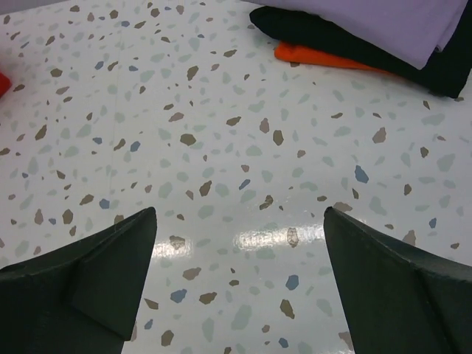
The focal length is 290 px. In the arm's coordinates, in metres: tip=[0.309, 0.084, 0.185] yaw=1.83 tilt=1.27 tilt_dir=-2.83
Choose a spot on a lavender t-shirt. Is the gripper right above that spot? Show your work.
Lavender t-shirt: pixel (408, 29)
Spot straight below the gripper: (268, 258)
Gap right in the picture ≈ 0.155 m
Gap up in the picture ≈ 0.211 m
Picture right, in the arm's axes = (cos(yaw), sin(yaw)) = (cos(1.83), sin(1.83)) = (-0.256, 0.967)
Picture up, in the arm's axes = (-sin(yaw), cos(yaw)) = (-0.967, -0.256)
Move = gap right · picture right + gap up · picture up = 0.155 · (-0.256, 0.967) + 0.211 · (-0.967, -0.256) = (-0.244, 0.096) m
Target = tip + move = (0.309, 0.084) + (-0.244, 0.096) = (0.065, 0.180) m
Distance to move = √((-0.244)² + 0.096²) = 0.262 m
Lined up (within 0.02 m)? 0.262 ≥ 0.02, so no
